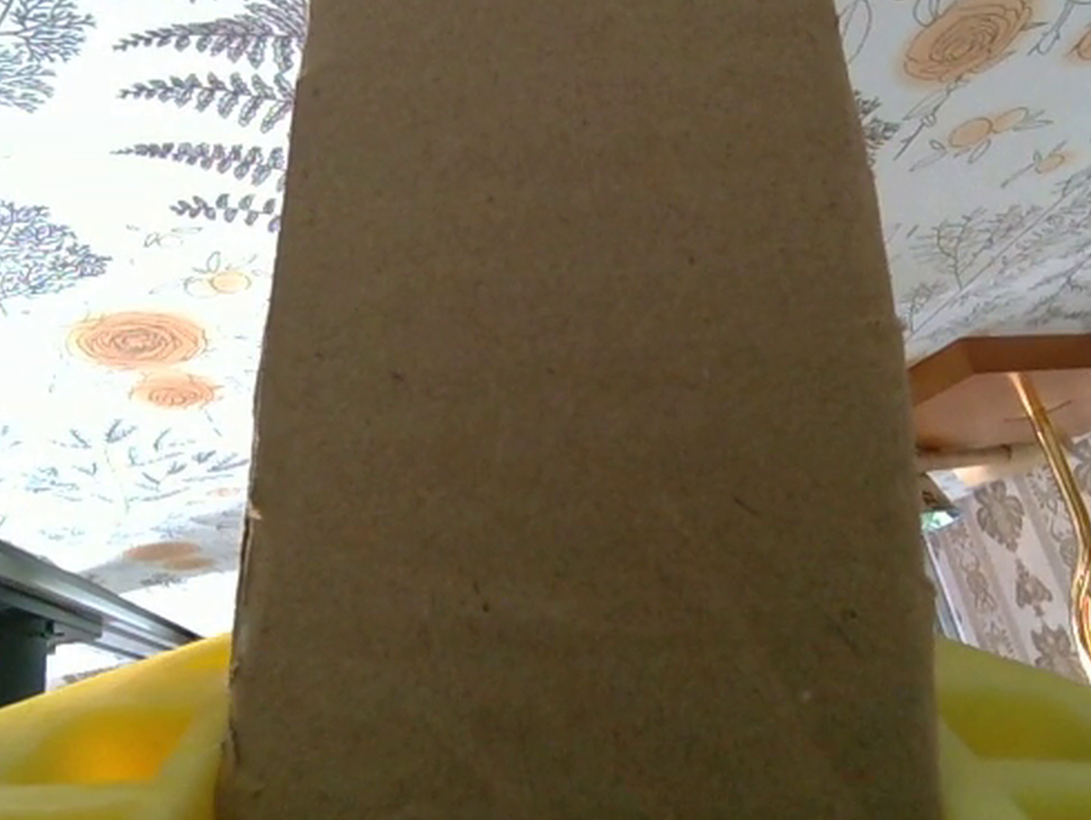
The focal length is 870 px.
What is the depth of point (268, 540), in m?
0.061
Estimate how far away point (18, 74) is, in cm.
15.3
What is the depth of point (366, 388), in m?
0.064
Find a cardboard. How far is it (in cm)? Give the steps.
Position in the image: (588, 602)
Endpoints: (268, 329), (896, 329)
Size in the image = 896 - 268 = 628 px
True size: about 4.7 cm
Depth = focal length * true size / size in the image = 870 * 4.7 / 628 = 6.5 cm
